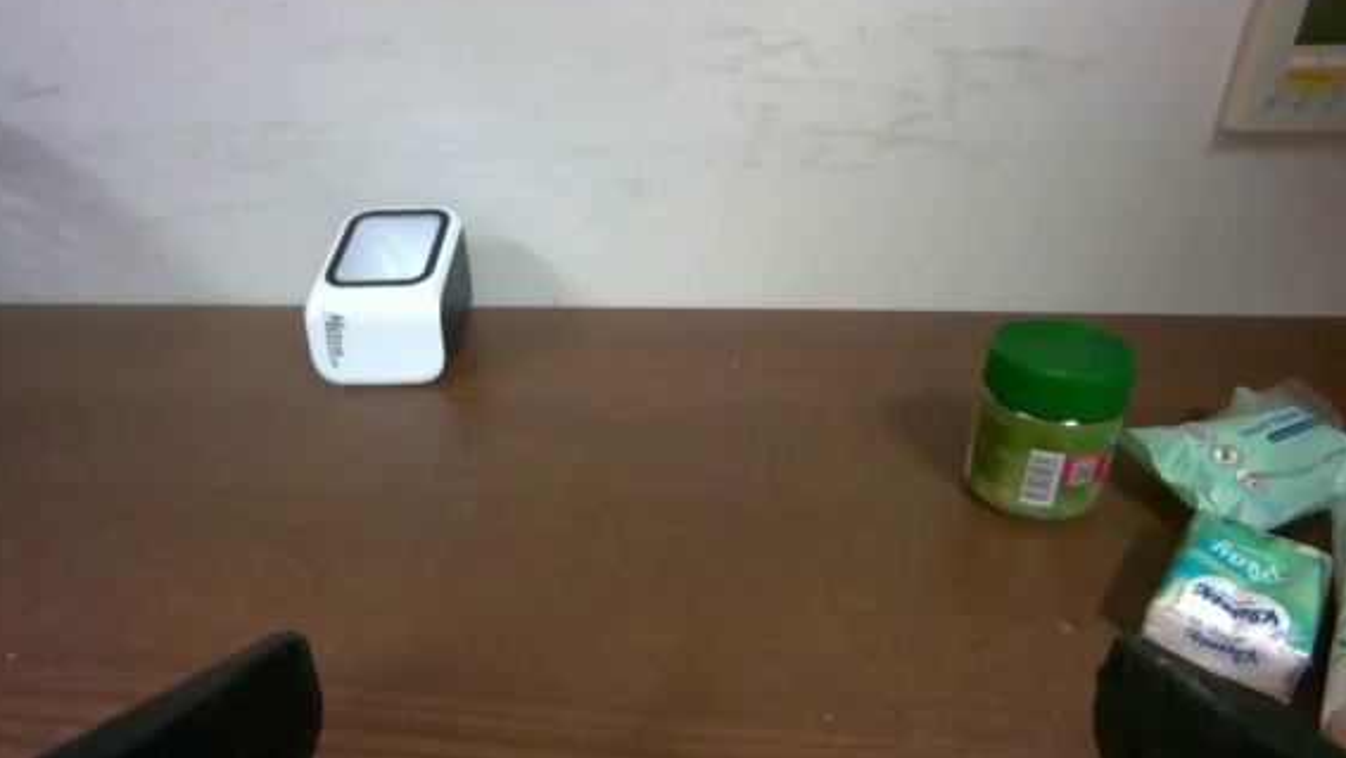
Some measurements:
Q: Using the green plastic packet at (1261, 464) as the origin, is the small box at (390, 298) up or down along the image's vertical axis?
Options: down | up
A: up
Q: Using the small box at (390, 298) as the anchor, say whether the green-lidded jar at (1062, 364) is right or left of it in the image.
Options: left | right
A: right
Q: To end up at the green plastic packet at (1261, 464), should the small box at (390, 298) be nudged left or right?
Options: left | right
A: right
